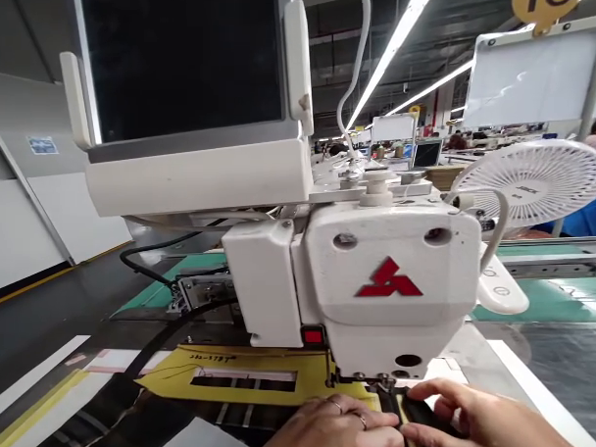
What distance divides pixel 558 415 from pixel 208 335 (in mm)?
379

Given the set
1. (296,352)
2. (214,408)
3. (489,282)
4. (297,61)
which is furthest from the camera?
(296,352)

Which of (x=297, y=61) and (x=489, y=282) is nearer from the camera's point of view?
(x=297, y=61)

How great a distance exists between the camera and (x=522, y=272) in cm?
52.9

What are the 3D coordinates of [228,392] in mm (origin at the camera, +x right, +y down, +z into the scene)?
(-75, 244, 298)

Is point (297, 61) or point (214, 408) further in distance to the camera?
point (214, 408)

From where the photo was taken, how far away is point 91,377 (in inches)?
13.03

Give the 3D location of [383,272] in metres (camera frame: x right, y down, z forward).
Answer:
(0.051, 0.041, 0.193)

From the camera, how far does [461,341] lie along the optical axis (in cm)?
38.7

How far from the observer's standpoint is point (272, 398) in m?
0.289

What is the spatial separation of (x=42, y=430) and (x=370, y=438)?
13.00 inches

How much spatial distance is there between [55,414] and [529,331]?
58.5 cm

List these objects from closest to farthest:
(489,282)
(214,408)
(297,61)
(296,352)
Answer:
(297,61), (489,282), (214,408), (296,352)

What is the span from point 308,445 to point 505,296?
194 millimetres

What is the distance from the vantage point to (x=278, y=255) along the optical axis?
0.658 ft

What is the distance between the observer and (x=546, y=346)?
375 millimetres

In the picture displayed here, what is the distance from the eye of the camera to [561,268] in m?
0.520

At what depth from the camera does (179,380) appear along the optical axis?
32.1cm

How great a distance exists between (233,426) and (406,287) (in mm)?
251

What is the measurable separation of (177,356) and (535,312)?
20.53 inches

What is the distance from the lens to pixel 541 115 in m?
0.836

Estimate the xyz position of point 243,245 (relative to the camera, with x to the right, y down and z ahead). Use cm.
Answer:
(-3.6, 2.0, 20.0)
